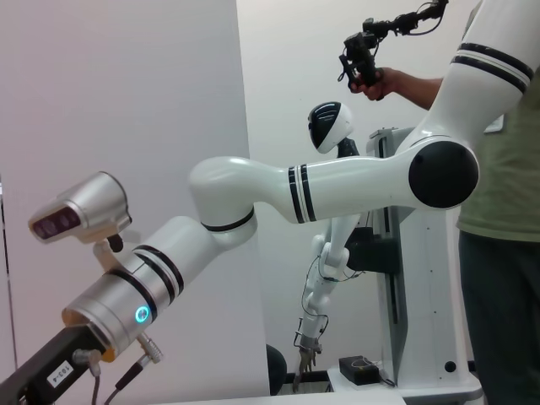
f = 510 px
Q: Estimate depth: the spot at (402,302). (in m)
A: Maybe 2.026 metres.
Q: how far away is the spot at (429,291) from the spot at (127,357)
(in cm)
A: Looks like 146.3 centimetres.
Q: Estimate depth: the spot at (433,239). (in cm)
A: Roughly 199.5 centimetres from the viewpoint.
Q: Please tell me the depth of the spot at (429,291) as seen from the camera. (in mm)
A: Around 2006 millimetres.
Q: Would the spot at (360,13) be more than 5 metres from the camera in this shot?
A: No
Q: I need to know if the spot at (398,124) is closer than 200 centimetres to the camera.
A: No
